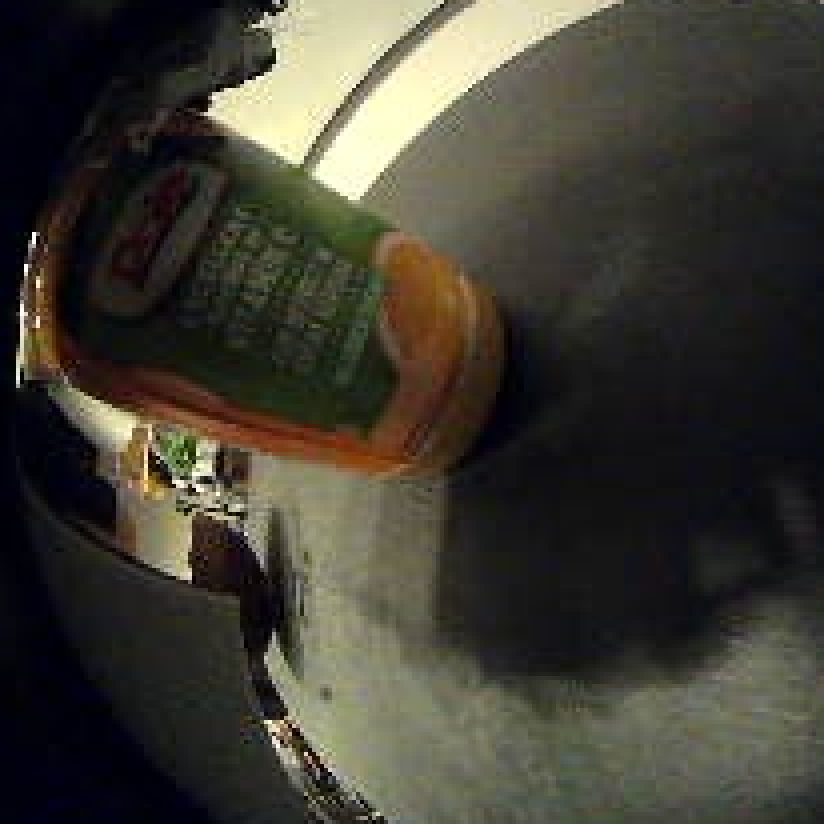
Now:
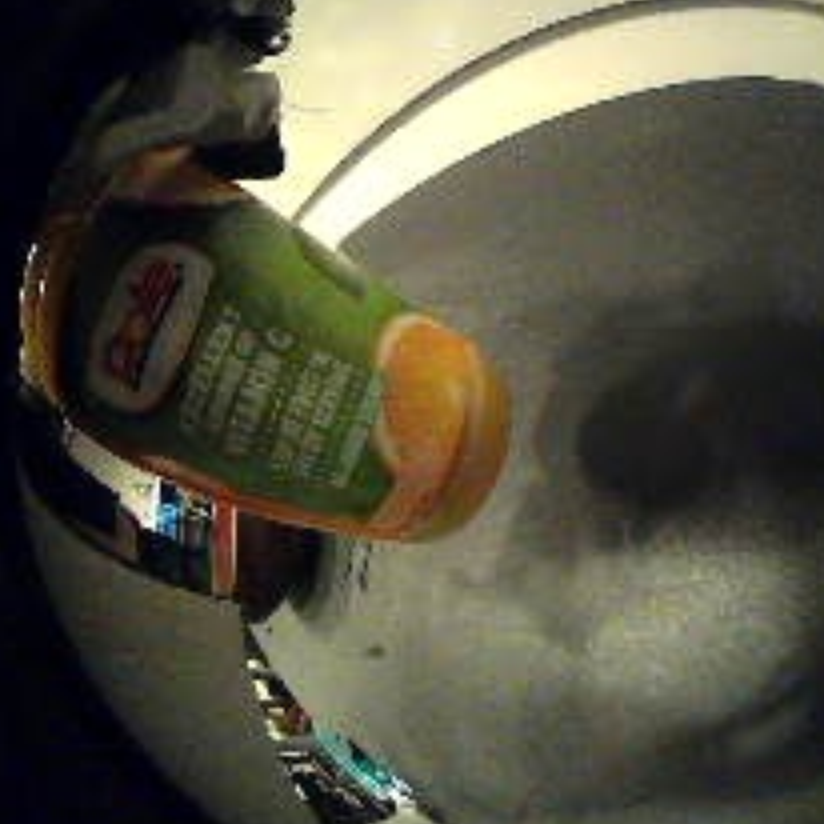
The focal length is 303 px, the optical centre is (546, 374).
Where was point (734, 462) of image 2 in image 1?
[642, 307]
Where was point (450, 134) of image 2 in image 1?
[361, 150]
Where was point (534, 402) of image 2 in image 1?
hidden
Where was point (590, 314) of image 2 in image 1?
[451, 226]
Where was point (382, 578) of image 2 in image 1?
[308, 599]
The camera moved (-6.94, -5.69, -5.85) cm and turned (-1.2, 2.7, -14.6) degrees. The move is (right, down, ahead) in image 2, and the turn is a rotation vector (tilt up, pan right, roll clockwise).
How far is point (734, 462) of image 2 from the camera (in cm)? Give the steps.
Match in image 1: (642, 307)
Lens distortion: too large to triangulate
Estimated depth: about 13.5 cm
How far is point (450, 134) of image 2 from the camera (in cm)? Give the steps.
Match in image 1: (361, 150)
Lens distortion: too large to triangulate
Estimated depth: about 48.0 cm
